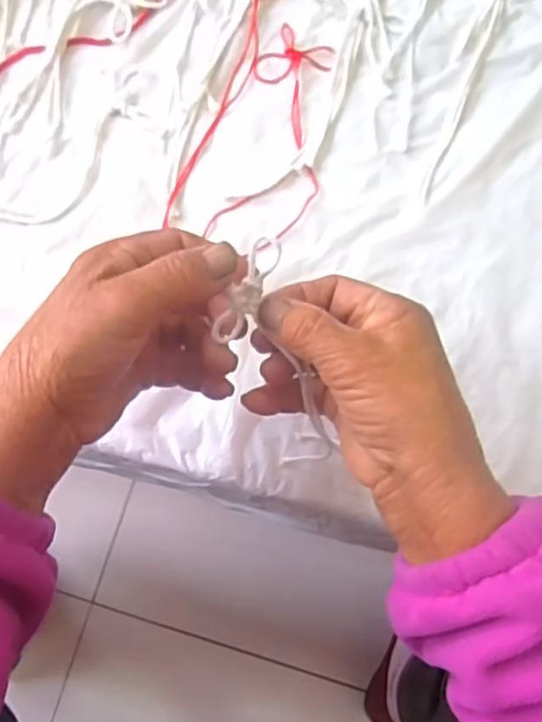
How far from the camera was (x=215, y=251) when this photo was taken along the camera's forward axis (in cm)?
29.0

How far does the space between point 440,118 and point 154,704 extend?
667 mm

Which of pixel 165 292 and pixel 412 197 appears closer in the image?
pixel 165 292

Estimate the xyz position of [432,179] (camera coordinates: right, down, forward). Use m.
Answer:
(0.102, -0.109, 0.457)

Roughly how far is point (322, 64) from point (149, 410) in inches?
9.97

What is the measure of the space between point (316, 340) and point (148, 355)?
91 mm

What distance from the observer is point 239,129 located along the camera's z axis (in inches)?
17.78

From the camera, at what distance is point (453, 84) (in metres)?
0.48

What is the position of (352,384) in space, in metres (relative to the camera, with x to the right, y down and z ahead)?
(0.034, 0.013, 0.284)

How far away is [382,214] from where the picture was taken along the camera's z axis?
1.460ft

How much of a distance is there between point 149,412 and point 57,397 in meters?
0.13

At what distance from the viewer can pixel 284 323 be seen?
0.981 feet

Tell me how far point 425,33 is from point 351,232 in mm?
142

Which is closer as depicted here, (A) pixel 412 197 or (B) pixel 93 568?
(A) pixel 412 197

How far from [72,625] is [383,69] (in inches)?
25.49

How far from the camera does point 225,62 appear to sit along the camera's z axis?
1.519ft

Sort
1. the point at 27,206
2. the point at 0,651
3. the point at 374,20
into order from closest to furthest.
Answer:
1. the point at 0,651
2. the point at 27,206
3. the point at 374,20

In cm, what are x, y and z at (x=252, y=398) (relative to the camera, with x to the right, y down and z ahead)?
(-1.0, 2.2, 32.7)

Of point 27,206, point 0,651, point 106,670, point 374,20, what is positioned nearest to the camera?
point 0,651

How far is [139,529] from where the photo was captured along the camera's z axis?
0.77 meters

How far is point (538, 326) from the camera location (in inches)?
17.31

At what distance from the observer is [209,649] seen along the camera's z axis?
0.74 meters
